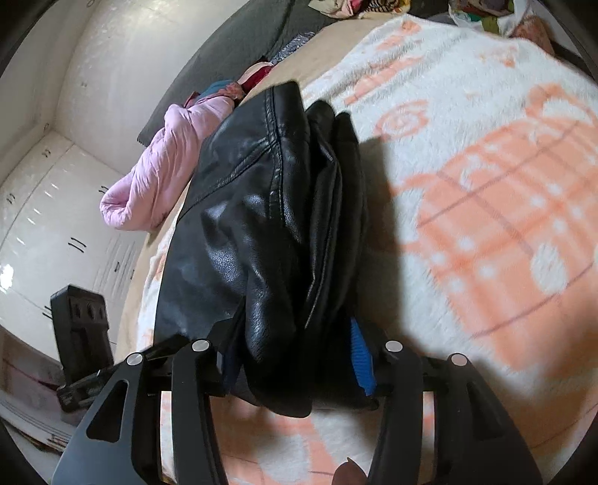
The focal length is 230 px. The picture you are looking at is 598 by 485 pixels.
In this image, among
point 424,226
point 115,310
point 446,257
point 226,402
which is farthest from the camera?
point 115,310

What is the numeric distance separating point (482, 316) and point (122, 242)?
2.858 meters

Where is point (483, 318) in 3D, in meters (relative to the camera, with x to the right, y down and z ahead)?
(0.096, 0.038, 0.084)

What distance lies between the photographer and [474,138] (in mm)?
126

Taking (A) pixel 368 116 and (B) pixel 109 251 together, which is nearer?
(A) pixel 368 116

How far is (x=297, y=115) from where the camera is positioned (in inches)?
6.22

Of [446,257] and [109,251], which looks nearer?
[446,257]

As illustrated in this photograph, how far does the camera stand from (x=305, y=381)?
0.095m

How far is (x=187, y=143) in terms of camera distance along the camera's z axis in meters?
0.922

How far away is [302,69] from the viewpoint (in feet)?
2.118

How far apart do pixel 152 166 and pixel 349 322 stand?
1129 mm

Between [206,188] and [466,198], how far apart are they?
0.220 metres

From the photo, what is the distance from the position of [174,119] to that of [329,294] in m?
1.183

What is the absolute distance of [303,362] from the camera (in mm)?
96

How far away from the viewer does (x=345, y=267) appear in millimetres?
120

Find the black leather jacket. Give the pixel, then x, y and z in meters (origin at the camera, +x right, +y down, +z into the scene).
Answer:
(262, 224), at (-0.019, -0.011, 0.125)

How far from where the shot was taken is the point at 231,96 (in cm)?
117.6

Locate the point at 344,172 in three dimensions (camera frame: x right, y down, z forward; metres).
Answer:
(0.032, -0.050, 0.149)
